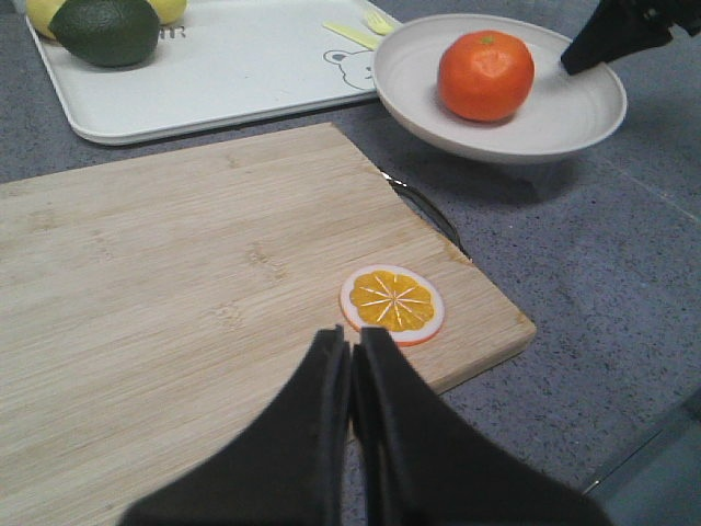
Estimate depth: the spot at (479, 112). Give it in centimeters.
The depth is 41.1 cm.
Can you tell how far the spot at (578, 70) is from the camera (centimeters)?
Close to 44.9 cm.
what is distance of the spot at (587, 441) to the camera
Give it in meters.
It's roughly 0.272 m from the lens.
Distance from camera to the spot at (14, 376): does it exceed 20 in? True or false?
False.
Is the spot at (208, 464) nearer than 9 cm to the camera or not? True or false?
True.
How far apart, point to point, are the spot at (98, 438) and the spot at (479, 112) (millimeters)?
Close to 329 mm.
